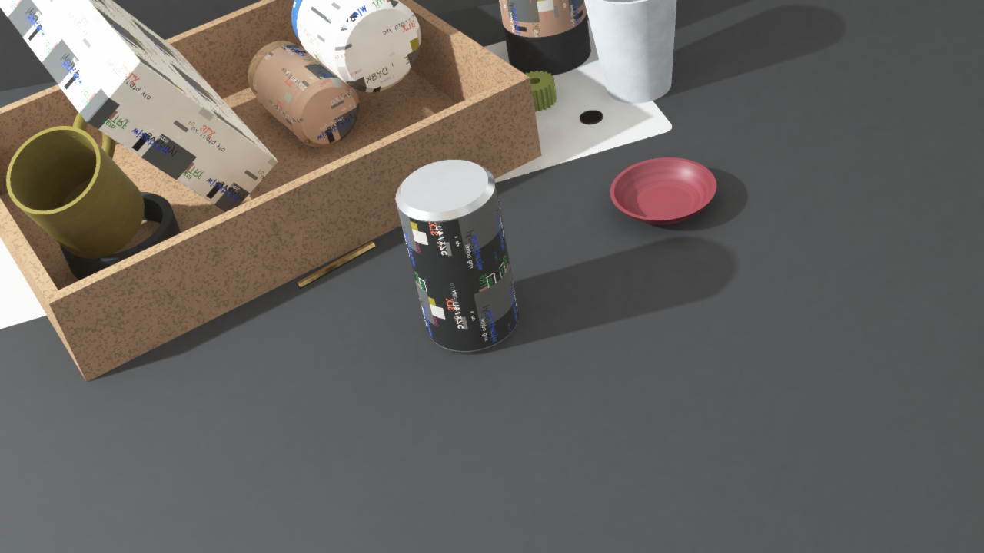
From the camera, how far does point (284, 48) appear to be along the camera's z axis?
114.6 centimetres

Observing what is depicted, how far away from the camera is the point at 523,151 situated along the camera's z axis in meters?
1.06

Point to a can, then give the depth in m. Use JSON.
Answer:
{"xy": [458, 254], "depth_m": 0.845}

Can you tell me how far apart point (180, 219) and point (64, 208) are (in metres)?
0.15

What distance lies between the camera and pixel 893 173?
987 millimetres

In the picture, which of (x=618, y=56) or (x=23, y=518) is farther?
(x=618, y=56)

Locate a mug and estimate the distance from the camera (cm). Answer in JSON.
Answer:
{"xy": [64, 178], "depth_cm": 102.0}

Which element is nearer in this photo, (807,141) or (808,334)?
(808,334)

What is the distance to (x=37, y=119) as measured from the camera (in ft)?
3.72

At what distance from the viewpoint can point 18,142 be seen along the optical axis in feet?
3.72

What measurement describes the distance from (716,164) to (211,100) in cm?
39.9

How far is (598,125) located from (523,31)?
11.9cm

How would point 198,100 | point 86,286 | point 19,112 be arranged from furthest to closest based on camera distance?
point 19,112, point 198,100, point 86,286

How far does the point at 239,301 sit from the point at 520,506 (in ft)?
1.00

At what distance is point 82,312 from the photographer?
911mm

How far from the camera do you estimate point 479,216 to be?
0.83m

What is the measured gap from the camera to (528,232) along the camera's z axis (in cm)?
99.9

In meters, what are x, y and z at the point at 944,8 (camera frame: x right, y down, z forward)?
(0.402, -0.238, 1.160)

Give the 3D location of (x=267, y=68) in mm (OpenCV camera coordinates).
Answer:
(-195, -181, 1134)
